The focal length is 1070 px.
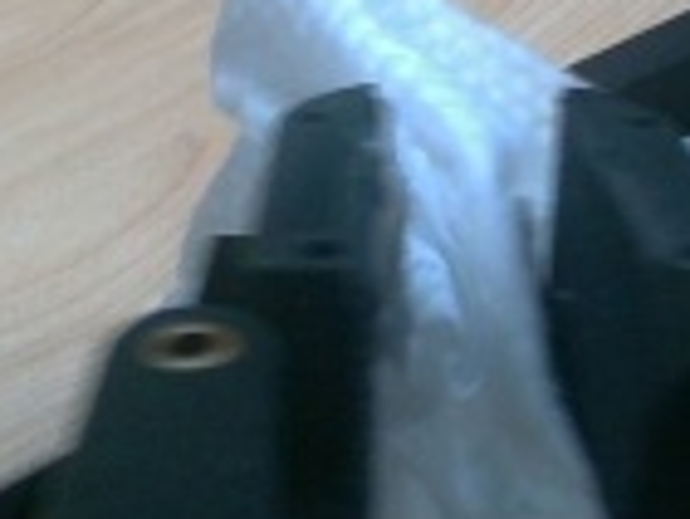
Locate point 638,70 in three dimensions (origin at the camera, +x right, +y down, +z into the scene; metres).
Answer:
(0.044, -0.028, 0.155)

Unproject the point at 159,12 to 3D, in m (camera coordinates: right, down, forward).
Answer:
(-0.052, -0.070, 0.294)

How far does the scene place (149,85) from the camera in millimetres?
273

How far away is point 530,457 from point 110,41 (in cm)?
21.7

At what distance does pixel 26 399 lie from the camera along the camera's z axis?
0.209 metres

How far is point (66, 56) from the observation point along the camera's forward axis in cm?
27.5

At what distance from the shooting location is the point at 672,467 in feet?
0.249

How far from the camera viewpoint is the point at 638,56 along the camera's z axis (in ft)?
0.516

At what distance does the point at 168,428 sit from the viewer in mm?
62

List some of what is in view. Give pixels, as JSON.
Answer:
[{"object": "wipe", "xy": [408, 36]}]

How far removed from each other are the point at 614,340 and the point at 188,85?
0.211m

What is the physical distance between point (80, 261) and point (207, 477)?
0.182 meters

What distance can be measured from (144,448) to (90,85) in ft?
0.729

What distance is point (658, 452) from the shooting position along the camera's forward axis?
0.248 ft

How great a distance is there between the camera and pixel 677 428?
2.94 inches
